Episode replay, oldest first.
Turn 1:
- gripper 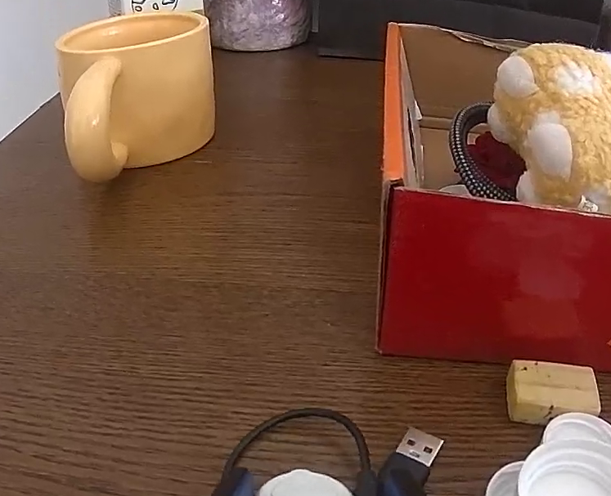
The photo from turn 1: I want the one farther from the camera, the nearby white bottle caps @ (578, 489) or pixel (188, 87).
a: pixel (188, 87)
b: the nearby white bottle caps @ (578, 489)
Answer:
a
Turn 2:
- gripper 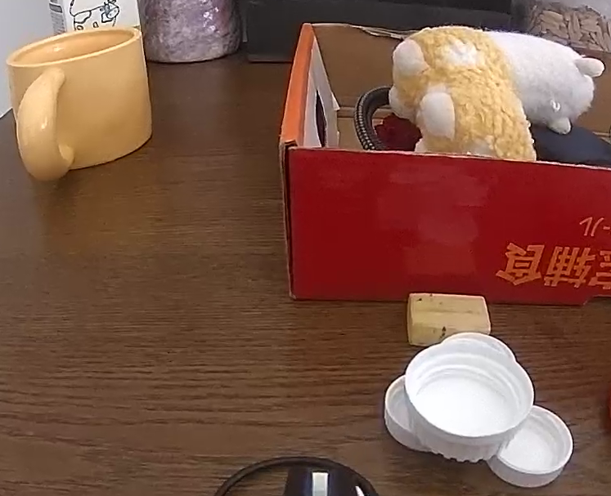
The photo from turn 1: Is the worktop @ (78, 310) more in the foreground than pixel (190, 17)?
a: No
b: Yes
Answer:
b
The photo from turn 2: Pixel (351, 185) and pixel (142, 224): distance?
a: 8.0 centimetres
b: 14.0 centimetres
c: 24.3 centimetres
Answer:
b
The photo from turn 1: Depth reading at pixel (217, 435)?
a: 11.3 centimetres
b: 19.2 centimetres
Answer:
b
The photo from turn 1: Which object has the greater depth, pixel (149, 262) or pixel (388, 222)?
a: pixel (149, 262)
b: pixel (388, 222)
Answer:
a
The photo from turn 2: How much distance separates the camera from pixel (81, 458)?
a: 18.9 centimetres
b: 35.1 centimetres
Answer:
a
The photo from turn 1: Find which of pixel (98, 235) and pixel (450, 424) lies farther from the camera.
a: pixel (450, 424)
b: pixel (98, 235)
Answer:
b
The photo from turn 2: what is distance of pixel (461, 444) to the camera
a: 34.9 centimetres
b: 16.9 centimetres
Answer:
b
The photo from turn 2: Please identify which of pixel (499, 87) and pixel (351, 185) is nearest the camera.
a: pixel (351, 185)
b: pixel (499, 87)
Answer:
a
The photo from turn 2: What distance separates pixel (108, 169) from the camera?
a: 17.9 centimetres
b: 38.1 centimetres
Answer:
b
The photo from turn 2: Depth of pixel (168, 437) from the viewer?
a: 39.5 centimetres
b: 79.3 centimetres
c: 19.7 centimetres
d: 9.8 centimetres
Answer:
c
